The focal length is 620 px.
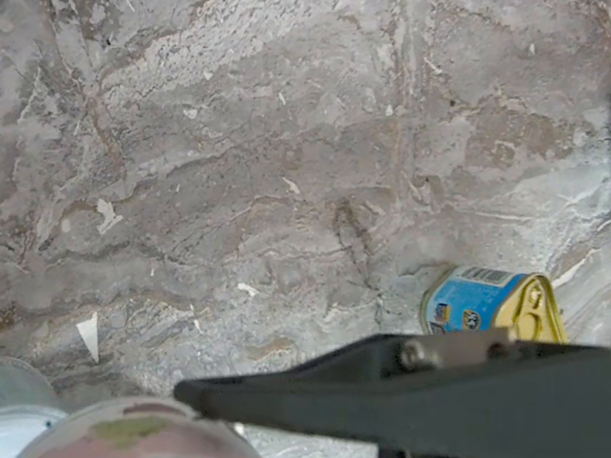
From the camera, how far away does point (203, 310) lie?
29.5cm

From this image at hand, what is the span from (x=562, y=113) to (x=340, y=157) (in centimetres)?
21.3

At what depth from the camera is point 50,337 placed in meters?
0.247

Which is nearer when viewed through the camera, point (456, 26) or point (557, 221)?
point (456, 26)

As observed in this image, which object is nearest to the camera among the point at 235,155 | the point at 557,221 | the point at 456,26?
the point at 235,155

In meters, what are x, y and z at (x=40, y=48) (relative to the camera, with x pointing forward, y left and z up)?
(0.234, 0.108, 0.069)

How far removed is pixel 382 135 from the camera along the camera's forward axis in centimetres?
36.4

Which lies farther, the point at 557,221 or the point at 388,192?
the point at 557,221

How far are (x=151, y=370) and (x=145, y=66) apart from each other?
129 mm

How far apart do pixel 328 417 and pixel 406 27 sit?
300 mm

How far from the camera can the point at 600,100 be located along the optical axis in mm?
510

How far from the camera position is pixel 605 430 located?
12.4cm

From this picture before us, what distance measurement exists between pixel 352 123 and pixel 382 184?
0.039m

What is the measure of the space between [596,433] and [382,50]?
26.9cm

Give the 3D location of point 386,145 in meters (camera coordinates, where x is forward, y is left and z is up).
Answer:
(0.367, -0.042, 0.045)

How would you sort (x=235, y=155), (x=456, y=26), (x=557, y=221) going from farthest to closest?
1. (x=557, y=221)
2. (x=456, y=26)
3. (x=235, y=155)

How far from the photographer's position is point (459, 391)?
118mm

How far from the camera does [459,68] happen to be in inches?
15.87

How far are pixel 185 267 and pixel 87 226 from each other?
5.2cm

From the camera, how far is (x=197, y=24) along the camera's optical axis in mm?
281

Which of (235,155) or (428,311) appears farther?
(428,311)

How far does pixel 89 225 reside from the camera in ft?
0.834

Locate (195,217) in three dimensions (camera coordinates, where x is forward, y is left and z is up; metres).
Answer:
(0.288, 0.053, 0.005)
